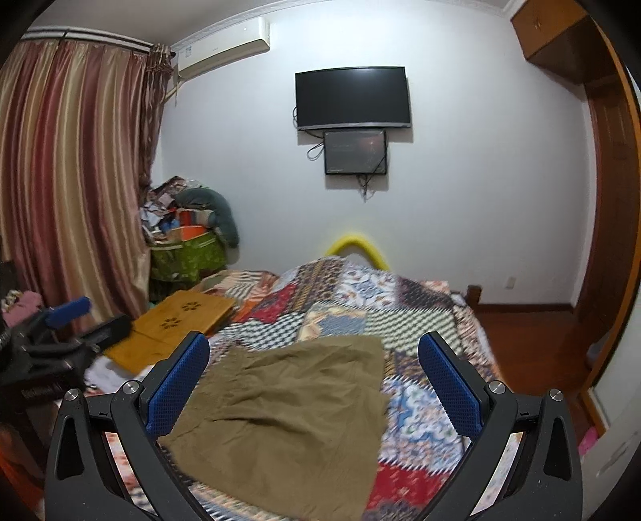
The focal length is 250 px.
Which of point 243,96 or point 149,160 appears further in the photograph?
point 149,160

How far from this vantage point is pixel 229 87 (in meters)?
1.498

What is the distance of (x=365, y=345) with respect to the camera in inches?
20.09

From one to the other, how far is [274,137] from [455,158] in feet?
4.094

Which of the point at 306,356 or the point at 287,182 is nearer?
the point at 306,356

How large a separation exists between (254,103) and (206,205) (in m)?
0.847

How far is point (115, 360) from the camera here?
571 mm

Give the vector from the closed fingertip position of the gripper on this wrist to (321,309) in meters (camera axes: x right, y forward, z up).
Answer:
(0.026, 0.623, -0.100)

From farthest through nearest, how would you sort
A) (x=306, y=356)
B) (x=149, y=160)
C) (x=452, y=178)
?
1. (x=149, y=160)
2. (x=452, y=178)
3. (x=306, y=356)

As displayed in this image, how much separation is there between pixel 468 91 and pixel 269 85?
1.403 meters

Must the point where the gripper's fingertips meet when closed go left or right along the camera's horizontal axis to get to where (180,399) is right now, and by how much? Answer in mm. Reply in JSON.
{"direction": "left", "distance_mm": 55}

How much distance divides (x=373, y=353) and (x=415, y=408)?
0.500 ft

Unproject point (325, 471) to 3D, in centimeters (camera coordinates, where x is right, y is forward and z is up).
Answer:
(1.6, 23.0, -25.7)

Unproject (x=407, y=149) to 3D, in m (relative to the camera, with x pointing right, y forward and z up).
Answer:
(0.603, 1.383, 0.741)

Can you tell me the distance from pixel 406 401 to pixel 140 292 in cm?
179.2

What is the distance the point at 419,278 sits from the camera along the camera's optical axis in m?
1.651

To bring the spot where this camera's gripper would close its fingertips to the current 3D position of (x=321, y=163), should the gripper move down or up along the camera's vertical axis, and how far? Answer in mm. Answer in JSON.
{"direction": "up", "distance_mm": 720}

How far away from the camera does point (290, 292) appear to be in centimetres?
86.1

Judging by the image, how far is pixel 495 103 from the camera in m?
1.065

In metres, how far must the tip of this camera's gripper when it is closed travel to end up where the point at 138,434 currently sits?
0.099

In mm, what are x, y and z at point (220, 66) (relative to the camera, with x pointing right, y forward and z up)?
(-762, 1443, 1637)

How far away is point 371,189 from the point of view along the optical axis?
5.048 feet

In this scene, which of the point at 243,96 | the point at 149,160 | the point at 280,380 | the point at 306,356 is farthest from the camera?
the point at 149,160

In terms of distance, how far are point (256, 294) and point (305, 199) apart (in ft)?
2.714

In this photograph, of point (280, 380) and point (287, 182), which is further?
point (287, 182)

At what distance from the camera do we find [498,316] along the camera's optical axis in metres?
1.535

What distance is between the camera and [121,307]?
1.367m
